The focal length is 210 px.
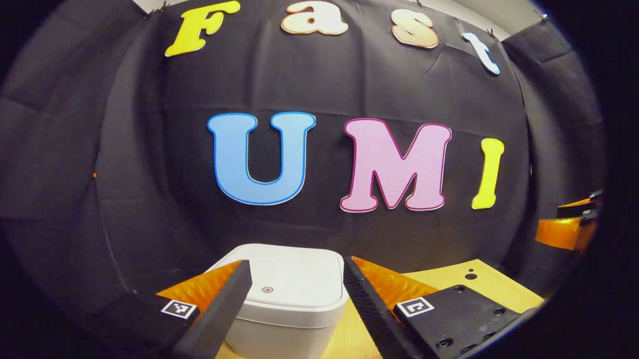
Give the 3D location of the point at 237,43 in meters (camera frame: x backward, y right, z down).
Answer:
(-0.498, -0.259, -0.505)

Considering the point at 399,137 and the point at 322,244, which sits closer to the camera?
the point at 399,137

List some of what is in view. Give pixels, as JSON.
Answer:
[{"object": "garbage bin", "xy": [286, 305]}, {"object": "wooden counter", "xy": [485, 288]}]

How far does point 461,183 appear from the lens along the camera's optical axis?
0.587 meters

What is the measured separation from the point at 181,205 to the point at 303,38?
781mm

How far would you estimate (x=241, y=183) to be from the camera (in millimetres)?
581

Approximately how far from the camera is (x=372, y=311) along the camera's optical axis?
0.080m

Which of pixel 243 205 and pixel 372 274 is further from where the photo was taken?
pixel 243 205

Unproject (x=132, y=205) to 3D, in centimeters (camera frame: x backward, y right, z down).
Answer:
(-51.8, -67.2, 12.9)

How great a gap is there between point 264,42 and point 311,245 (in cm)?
77.3

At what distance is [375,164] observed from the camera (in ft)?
1.929

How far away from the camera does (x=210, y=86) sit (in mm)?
518

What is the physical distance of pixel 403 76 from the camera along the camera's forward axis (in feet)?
1.784

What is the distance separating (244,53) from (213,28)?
0.219 metres

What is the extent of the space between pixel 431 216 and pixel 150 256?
1068mm

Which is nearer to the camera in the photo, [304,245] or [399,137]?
[399,137]

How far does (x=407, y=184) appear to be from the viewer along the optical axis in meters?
0.594

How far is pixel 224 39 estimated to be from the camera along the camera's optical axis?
0.490 meters
